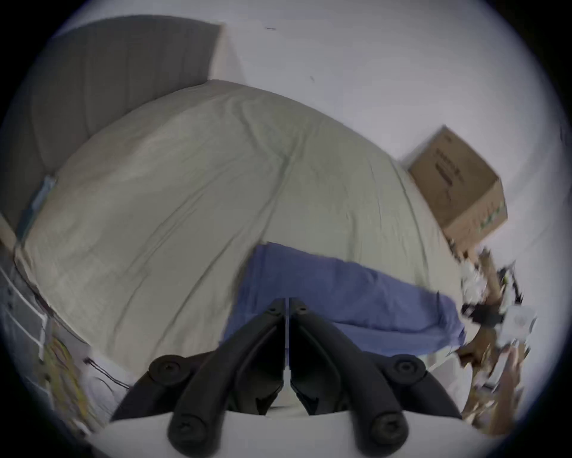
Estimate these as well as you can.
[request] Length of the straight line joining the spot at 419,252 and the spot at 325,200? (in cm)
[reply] About 35.6 cm.
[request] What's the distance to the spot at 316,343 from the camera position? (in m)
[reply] About 0.063 m.
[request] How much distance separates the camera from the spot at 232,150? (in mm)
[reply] About 315 mm.
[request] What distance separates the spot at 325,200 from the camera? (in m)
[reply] About 0.336 m.
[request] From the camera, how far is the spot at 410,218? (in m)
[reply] About 0.503 m.
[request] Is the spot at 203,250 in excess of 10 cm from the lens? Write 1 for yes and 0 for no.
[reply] 1
